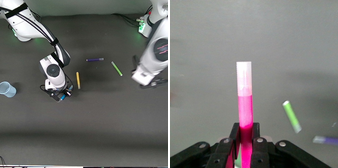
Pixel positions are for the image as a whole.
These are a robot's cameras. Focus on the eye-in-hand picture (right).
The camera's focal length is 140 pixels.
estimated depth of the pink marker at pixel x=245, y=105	0.14 m
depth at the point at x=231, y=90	0.51 m
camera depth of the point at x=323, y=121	0.48 m
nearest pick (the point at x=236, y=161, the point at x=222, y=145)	the point at x=222, y=145
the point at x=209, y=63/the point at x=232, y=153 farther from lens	the point at x=209, y=63
